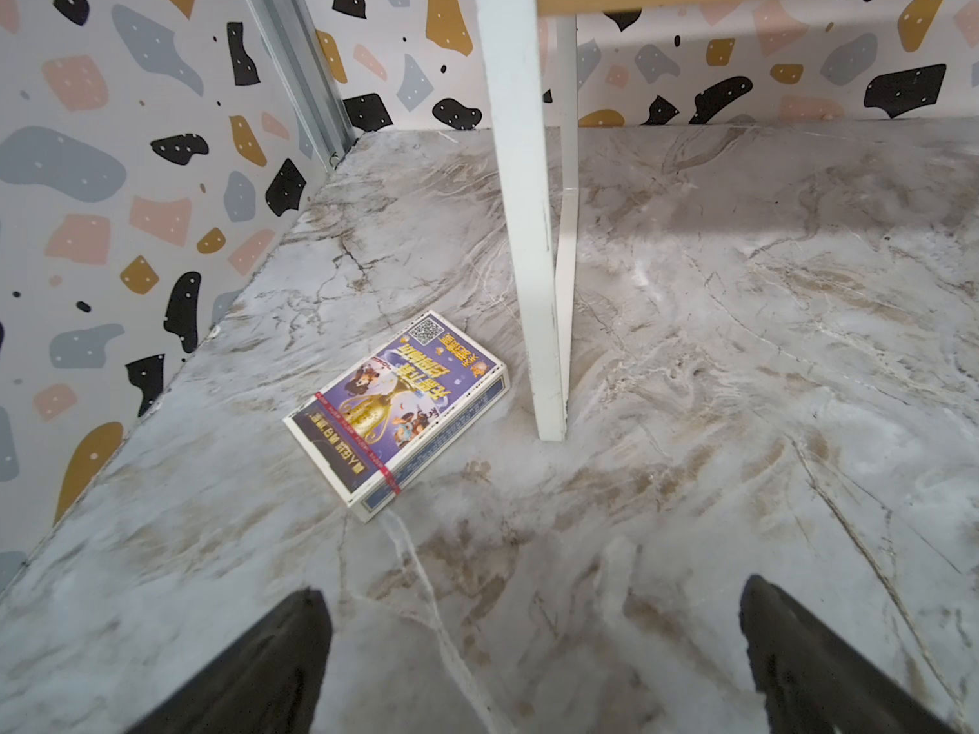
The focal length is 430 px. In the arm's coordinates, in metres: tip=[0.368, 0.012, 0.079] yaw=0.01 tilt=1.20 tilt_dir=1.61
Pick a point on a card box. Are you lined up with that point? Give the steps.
Card box: at (396, 405)
Going straight down, the gripper lands at: (552, 667)
Offset right in the picture ≈ -0.066 m
Offset up in the picture ≈ 0.092 m
Picture right, in the arm's axes = (cos(yaw), sin(yaw)) = (cos(0.01), sin(0.01)) = (1.000, 0.010)
Picture up, in the arm's axes = (-sin(yaw), cos(yaw)) = (-0.010, 1.000)
Move = offset right · picture right + offset up · picture up = -0.066 · (1.000, 0.010) + 0.092 · (-0.010, 1.000) = (-0.067, 0.091) m
New position = tip + move = (0.368, 0.012) + (-0.067, 0.091) = (0.301, 0.103) m
Length of the move = √((-0.067)² + 0.091²) = 0.113 m
Lined up (within 0.02 m)? 0.113 ≥ 0.02, so no
